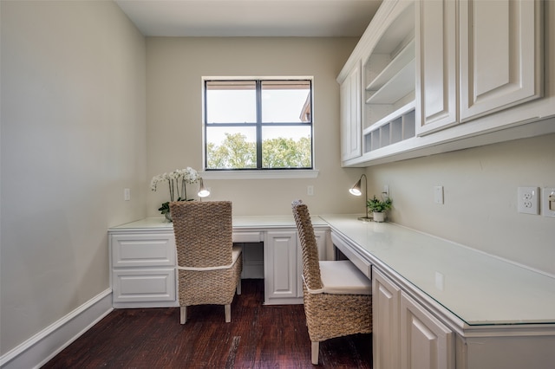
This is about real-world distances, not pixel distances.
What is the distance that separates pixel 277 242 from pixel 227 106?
5.70ft

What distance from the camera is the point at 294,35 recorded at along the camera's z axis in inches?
105

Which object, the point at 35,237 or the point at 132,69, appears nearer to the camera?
the point at 35,237

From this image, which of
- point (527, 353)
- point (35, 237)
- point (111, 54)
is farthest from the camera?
point (111, 54)

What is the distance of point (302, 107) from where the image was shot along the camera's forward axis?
2.81 meters

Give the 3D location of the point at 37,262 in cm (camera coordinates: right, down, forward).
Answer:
(-146, 47, 141)

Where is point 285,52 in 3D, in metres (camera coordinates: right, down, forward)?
(0.10, -1.54, 2.70)

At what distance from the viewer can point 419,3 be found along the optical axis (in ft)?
3.90

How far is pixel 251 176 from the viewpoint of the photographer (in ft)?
8.80

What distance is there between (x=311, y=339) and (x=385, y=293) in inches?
24.5

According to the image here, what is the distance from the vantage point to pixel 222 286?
1863 mm

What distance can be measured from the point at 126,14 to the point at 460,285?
3360 millimetres

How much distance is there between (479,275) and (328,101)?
2.22m

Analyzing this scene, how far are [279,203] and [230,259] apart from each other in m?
1.01

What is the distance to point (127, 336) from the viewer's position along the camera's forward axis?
174 cm

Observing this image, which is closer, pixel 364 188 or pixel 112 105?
pixel 112 105

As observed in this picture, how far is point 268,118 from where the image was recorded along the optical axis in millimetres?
2803

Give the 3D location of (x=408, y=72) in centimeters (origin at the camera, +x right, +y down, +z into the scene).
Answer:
(84, -72, 148)

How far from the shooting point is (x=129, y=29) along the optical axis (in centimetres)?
240

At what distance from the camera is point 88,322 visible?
182 centimetres

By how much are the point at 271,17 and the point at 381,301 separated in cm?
265

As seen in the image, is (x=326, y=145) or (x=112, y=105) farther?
(x=326, y=145)

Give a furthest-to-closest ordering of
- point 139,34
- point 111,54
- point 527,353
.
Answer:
point 139,34, point 111,54, point 527,353
